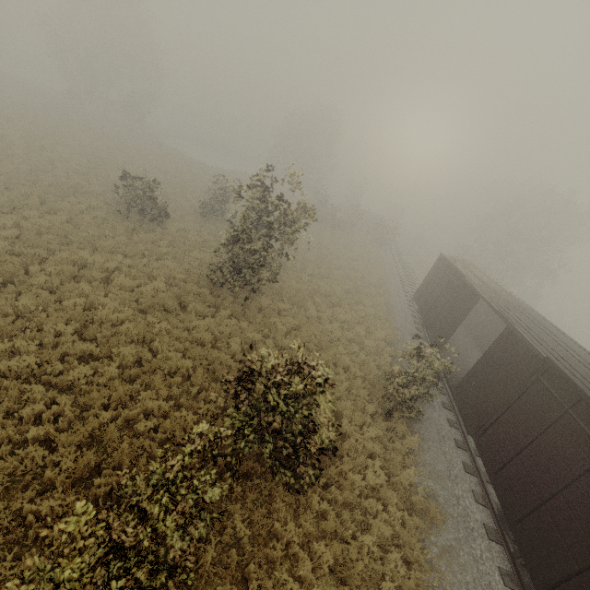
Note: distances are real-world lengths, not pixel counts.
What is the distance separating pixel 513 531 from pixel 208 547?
24.2 ft

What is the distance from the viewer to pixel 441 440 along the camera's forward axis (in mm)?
11305

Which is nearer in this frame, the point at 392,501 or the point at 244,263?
the point at 392,501

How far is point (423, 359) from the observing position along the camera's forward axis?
1107 centimetres

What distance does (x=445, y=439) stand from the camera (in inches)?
446

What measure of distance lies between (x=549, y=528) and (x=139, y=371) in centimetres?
1117

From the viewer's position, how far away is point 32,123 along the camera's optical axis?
2750 centimetres

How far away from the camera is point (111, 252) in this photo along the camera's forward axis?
47.6 ft

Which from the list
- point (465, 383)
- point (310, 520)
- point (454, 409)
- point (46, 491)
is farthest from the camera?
point (454, 409)

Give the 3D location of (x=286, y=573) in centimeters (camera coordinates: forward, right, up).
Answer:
(600, -18, -568)

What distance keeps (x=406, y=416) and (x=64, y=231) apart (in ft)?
57.0

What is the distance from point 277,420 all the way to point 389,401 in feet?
21.9

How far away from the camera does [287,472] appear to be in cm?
741

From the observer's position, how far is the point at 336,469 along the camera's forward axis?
28.1 ft

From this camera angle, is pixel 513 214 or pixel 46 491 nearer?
pixel 46 491

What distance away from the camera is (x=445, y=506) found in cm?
886

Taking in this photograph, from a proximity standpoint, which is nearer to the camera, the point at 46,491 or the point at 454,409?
the point at 46,491

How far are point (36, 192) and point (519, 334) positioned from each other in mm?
23846

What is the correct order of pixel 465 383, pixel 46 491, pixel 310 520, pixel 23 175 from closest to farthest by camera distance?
pixel 46 491
pixel 310 520
pixel 465 383
pixel 23 175
